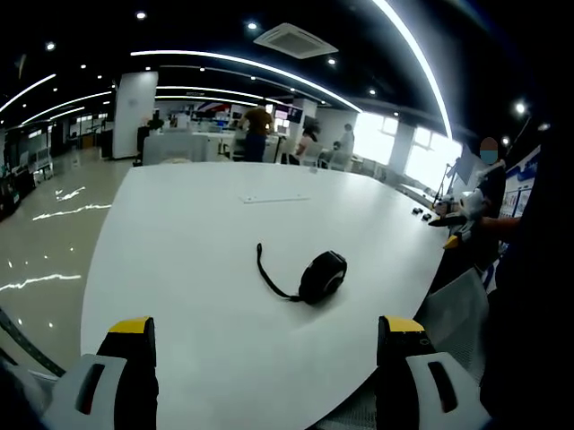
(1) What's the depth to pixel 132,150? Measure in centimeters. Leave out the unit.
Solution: 394.9
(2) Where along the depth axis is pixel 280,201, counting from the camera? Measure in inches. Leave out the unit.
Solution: 27.8
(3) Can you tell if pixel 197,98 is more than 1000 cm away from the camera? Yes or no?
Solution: no
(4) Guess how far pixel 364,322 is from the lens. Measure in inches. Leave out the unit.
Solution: 11.2
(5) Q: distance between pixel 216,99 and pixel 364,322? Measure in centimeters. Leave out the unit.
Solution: 694.6
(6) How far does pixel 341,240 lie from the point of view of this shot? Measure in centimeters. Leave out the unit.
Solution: 53.2
